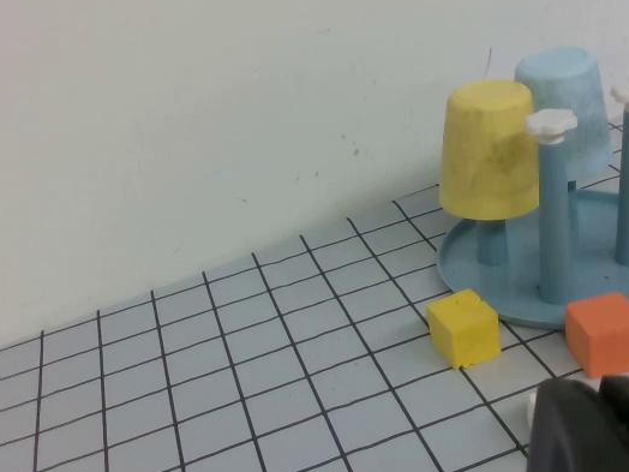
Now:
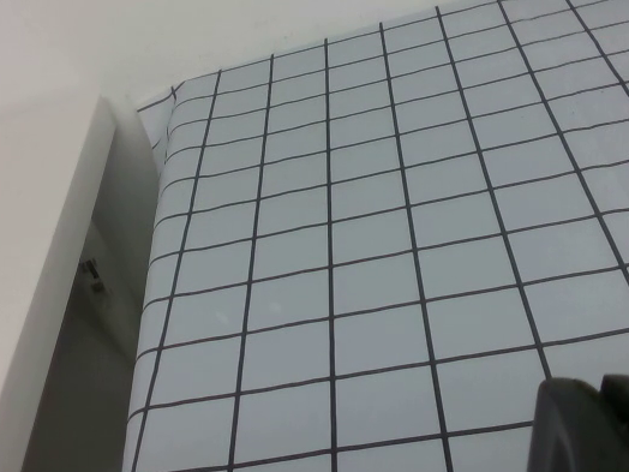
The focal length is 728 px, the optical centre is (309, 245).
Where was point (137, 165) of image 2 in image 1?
out of view
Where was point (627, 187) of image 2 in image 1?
[386, 471]
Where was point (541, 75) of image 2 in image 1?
[303, 346]
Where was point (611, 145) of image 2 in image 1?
[369, 424]
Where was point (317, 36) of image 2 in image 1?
[87, 310]
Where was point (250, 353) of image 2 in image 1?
out of view
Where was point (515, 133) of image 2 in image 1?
[285, 415]
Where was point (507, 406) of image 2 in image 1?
out of view
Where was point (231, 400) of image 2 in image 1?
out of view
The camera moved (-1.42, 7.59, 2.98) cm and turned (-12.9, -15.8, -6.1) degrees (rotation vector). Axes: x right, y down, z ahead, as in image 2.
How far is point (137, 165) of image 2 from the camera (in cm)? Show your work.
Match in image 1: out of view, so can't triangulate
Estimated depth ≈ 68.4 cm
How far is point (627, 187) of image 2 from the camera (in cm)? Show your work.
Match in image 1: (386, 471)
Lens distortion: small
Without the rotation = (386, 471) rotated by (12.9, 15.8, 6.1) degrees = (575, 326)
Shift in y = 326 - 187 = 139 px
Pixels from centre = 326 - 245 = 81 px
Depth = (focal length × move down - pixels from centre × move ahead) / shift = (728 × 7.59 - 81 × 2.98) / 139 = (5525.52 - 241.38) / 139 = 5284.14 / 139 = 38.0 cm
